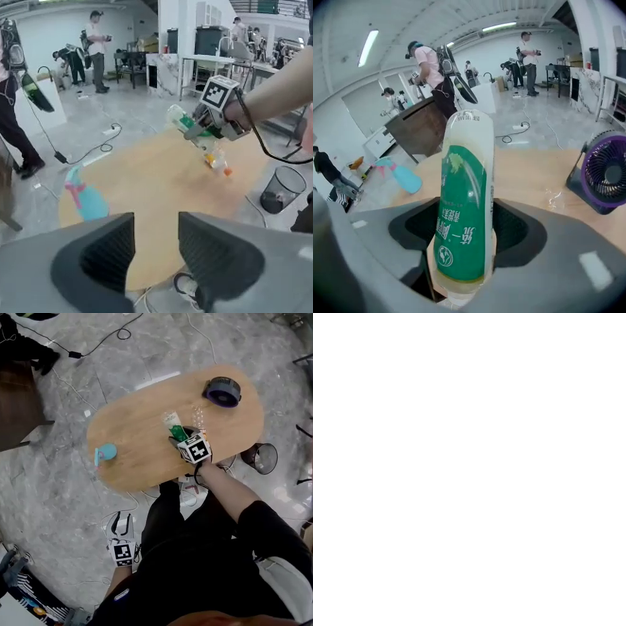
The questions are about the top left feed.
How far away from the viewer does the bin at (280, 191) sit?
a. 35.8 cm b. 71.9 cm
b.
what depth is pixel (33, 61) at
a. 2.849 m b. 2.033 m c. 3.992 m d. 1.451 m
a.
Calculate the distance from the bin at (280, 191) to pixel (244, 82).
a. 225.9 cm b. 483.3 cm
a.
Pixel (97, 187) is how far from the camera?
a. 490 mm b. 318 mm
a.
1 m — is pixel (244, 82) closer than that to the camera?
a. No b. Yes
a.
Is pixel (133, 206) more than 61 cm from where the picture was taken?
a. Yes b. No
b.
